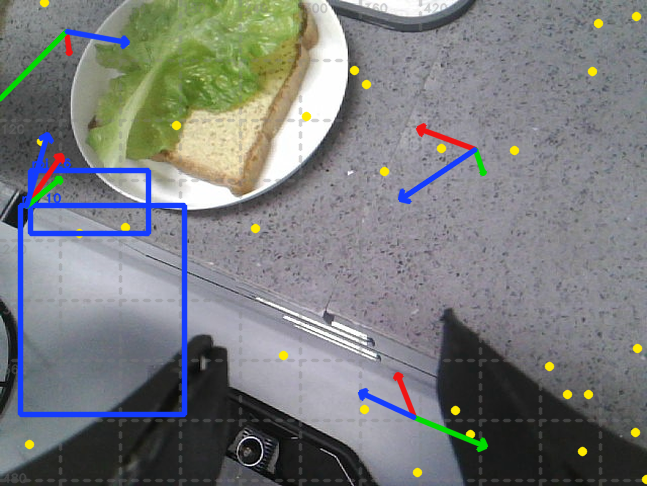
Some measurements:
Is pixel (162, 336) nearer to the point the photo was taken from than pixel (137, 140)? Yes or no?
No.
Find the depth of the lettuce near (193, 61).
0.306 meters.
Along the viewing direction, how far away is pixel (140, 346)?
1.155 meters.
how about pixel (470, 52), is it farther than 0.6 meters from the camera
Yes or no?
No.
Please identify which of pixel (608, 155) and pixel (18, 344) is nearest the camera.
Pixel (608, 155).
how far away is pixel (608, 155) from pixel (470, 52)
0.105 meters.
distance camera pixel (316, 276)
0.290 meters.
